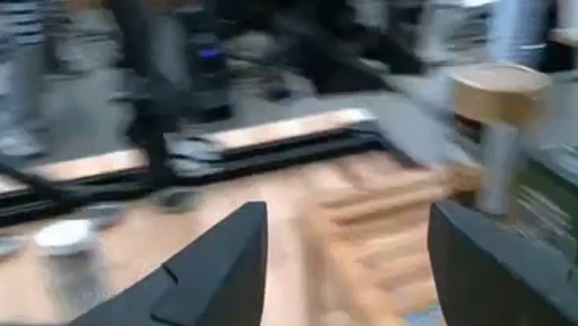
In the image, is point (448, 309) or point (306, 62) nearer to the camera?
point (448, 309)

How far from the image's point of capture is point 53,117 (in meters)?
2.804

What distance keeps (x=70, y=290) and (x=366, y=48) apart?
0.384 meters

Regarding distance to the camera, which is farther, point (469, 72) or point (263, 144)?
point (263, 144)

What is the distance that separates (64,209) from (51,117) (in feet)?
7.491

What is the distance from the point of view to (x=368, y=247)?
36.5 cm

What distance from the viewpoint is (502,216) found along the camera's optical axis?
360 millimetres

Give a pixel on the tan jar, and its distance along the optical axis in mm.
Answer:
(493, 119), 333 mm

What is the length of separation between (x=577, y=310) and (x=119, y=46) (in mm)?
712

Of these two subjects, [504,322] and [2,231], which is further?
[2,231]

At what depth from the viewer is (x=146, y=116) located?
2.399 feet

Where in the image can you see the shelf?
[420,238]

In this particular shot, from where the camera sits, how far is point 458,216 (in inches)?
3.74

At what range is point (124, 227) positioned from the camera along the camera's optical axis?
705 millimetres

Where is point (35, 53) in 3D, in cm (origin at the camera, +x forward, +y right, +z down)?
(255.6, -125.8, -54.9)

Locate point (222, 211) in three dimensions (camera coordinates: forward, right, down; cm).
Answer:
(72.6, -9.2, 6.6)

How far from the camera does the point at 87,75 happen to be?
313.7cm

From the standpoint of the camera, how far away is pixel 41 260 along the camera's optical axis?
0.652 m

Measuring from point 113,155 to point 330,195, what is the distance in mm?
550
